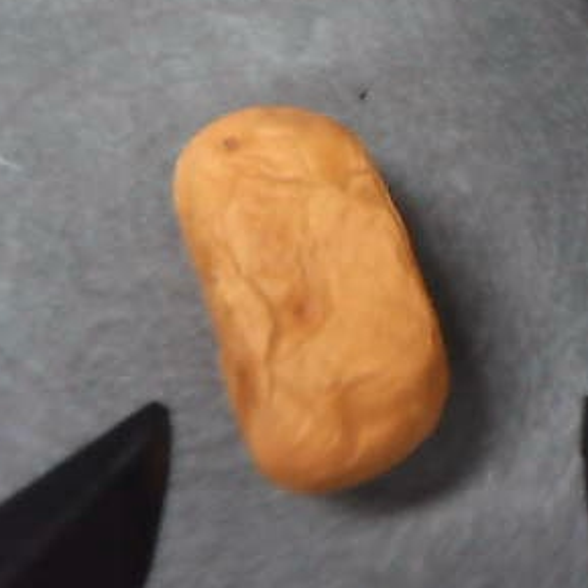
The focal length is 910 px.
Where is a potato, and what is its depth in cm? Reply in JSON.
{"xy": [332, 361], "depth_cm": 18.3}
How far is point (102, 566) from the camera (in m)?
0.10
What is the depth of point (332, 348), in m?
0.18
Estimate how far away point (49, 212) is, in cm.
24.5
